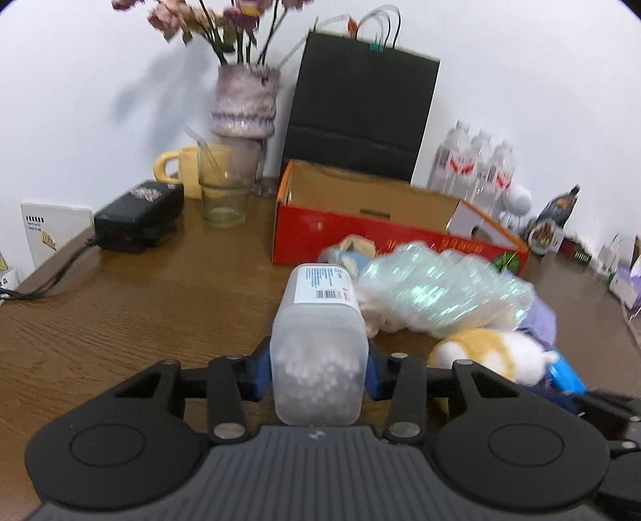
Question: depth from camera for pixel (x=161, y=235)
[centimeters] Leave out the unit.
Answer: 30.6

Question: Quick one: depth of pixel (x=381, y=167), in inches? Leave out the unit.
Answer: 21.4

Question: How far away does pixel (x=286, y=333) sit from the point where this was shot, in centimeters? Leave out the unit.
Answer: 11.9

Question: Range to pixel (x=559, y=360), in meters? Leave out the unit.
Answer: 0.224

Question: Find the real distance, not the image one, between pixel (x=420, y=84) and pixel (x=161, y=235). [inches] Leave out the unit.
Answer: 19.7

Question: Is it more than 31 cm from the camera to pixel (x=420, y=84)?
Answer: yep

